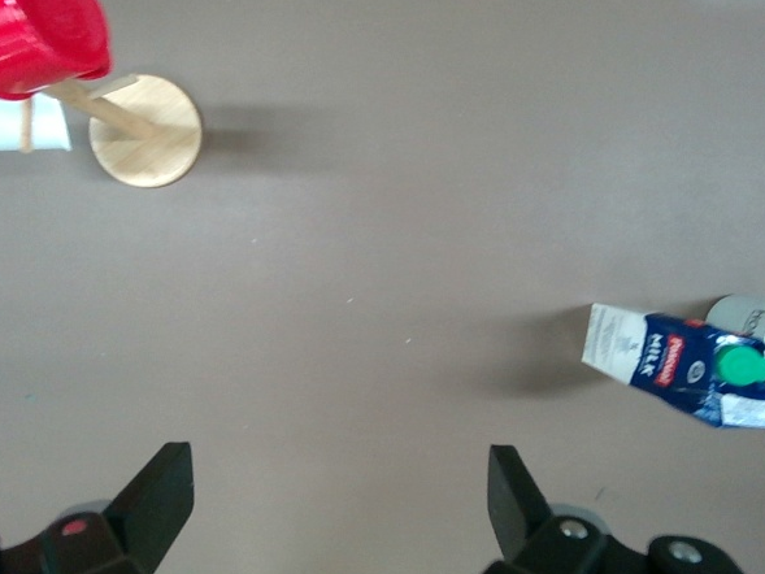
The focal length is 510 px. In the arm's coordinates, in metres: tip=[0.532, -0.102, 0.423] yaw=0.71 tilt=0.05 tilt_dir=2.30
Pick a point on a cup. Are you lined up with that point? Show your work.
Cup: pixel (31, 26)
Spot straight below the gripper: (364, 323)
Gap right in the image ≈ -0.171 m
Gap up in the image ≈ 0.204 m
Image right, in the arm's axes = (cos(yaw), sin(yaw)) = (cos(0.71), sin(0.71)) = (0.758, 0.652)
Image up, in the arm's axes = (-sin(yaw), cos(yaw)) = (-0.652, 0.758)
Move = gap right · image right + gap up · image up = -0.171 · (0.758, 0.652) + 0.204 · (-0.652, 0.758) = (-0.263, 0.043) m
New position = tip + move = (0.532, -0.102) + (-0.263, 0.043) = (0.269, -0.059) m
Distance to move = √((-0.263)² + 0.043²) = 0.266 m
Lined up (within 0.02 m)? 0.266 ≥ 0.02, so no
